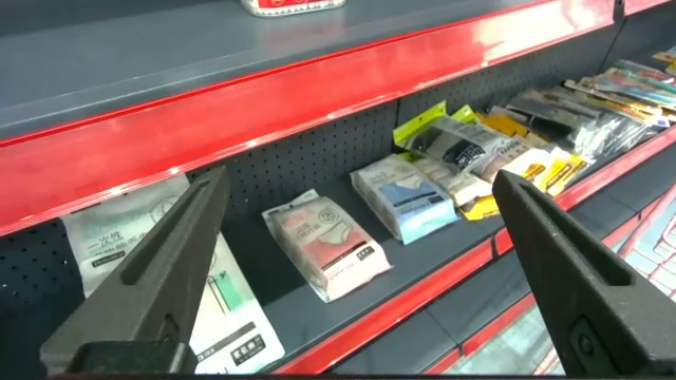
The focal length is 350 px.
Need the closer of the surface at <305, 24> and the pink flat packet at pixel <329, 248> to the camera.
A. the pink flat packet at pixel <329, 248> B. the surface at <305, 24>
B. the surface at <305, 24>
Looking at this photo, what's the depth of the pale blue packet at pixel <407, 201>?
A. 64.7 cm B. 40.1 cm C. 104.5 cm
A. 64.7 cm
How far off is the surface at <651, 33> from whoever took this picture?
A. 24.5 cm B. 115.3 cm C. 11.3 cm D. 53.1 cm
B. 115.3 cm
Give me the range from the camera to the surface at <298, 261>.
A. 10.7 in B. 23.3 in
B. 23.3 in
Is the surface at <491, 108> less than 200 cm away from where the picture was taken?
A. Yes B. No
A. Yes
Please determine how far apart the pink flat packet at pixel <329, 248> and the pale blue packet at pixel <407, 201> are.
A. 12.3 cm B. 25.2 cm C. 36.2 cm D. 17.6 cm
D. 17.6 cm
